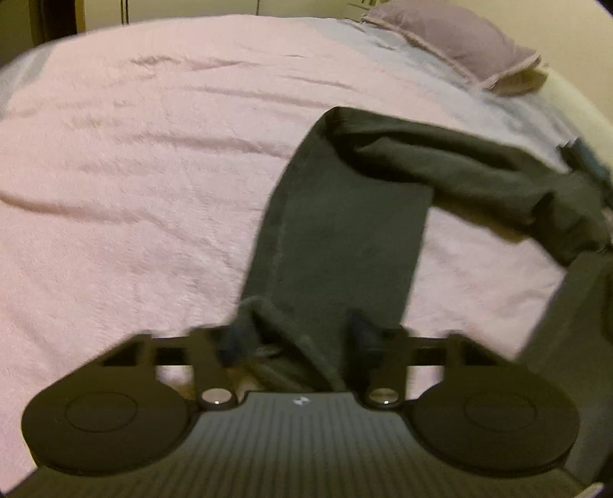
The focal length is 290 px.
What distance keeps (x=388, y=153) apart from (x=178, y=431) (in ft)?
0.687

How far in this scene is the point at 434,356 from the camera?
83mm

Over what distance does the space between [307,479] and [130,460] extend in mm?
34

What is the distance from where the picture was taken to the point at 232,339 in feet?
0.320

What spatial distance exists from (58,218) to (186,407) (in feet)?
0.633

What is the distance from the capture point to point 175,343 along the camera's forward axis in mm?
87

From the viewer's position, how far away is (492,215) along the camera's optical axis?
206 mm

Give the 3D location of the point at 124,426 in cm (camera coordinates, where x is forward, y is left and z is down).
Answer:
(4.3, 3.8, 3.8)

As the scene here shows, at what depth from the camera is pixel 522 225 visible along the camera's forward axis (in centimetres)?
20.4

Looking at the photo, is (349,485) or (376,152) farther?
(376,152)

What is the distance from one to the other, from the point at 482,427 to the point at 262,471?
1.81 inches

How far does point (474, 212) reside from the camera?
0.206 metres

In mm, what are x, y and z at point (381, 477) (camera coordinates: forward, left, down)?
(37, -14, 41)

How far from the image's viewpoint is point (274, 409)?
0.057 meters

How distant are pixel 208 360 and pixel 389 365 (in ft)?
0.173

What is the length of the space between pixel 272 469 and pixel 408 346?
6.1 cm

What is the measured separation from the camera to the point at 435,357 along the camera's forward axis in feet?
0.273

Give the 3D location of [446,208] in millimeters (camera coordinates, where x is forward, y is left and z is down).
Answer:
(201, -113, -31)

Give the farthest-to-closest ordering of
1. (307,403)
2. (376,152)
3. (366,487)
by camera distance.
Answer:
(376,152), (307,403), (366,487)

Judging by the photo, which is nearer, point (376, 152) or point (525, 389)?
point (525, 389)

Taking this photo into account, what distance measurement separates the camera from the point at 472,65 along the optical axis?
666mm

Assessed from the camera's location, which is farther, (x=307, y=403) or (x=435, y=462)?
(x=307, y=403)

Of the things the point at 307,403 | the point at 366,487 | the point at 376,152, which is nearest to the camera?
the point at 366,487
